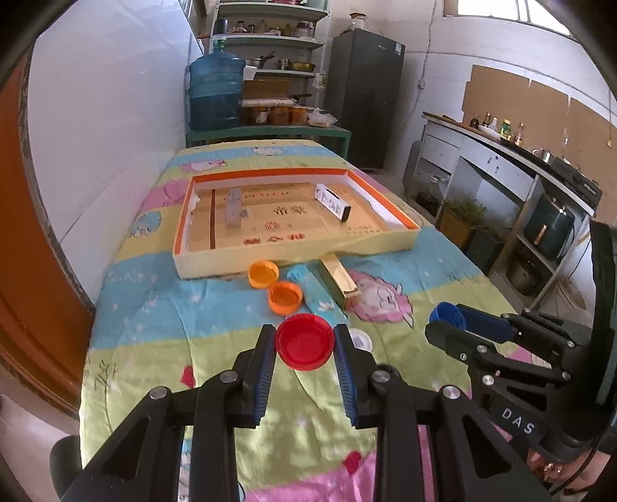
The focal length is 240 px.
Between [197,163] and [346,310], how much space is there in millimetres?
536

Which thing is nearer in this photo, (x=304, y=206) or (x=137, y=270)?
(x=137, y=270)

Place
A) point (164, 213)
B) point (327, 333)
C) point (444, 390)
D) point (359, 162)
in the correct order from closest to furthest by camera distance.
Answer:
point (444, 390), point (327, 333), point (164, 213), point (359, 162)

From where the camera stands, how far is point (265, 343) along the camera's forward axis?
0.339 ft

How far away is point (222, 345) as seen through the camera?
17.5 cm

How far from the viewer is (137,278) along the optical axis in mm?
214

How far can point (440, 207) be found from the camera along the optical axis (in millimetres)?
1295

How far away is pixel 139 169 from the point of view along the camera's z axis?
13.35 inches

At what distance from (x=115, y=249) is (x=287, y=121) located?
1.06 m

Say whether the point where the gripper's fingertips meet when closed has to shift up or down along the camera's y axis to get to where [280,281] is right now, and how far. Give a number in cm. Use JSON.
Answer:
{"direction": "up", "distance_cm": 2.3}

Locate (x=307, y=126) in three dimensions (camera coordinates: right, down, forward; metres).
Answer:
(0.008, -0.711, 1.027)

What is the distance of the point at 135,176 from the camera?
0.32 meters

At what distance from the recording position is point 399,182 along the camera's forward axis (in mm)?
2121

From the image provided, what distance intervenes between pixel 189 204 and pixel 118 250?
125 mm

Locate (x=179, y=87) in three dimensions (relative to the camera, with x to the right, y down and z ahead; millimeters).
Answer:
(-481, -698, 605)

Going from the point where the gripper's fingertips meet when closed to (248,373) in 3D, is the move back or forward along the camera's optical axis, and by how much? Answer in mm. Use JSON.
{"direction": "back", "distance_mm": 48}

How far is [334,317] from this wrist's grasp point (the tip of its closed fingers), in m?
0.07

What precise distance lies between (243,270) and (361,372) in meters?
0.18

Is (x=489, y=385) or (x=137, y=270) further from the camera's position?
(x=137, y=270)

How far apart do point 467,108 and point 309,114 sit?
1363 mm

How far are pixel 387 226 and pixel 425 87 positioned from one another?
2.27 metres

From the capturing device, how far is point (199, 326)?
0.18m

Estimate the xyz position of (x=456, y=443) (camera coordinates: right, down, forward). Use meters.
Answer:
(0.042, 0.048, 0.042)

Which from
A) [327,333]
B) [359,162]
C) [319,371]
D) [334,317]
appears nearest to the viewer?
[327,333]

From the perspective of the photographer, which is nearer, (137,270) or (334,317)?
(334,317)

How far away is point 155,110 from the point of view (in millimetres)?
391

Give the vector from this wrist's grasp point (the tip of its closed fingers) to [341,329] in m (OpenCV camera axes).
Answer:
(0.018, -0.006, -0.017)
